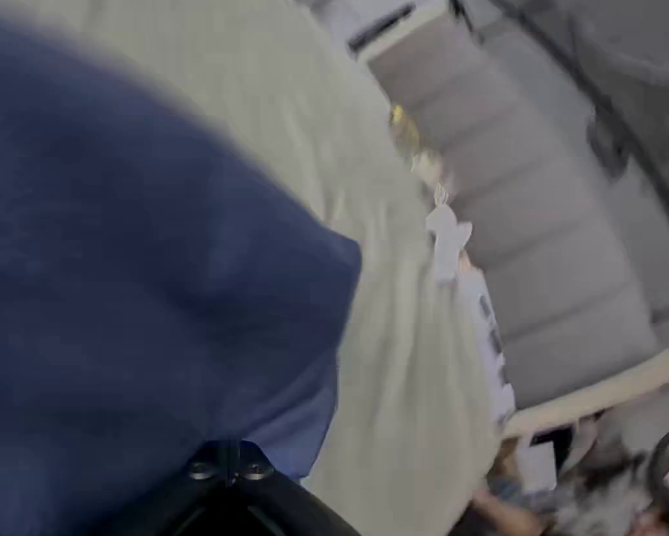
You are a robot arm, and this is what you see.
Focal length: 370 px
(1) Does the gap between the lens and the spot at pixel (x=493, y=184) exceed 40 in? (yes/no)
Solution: no
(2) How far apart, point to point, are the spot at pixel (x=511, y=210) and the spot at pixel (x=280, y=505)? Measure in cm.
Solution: 84.4 cm
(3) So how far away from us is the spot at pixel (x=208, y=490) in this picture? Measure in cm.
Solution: 7.3 cm
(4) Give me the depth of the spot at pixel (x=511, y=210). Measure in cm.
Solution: 78.5 cm
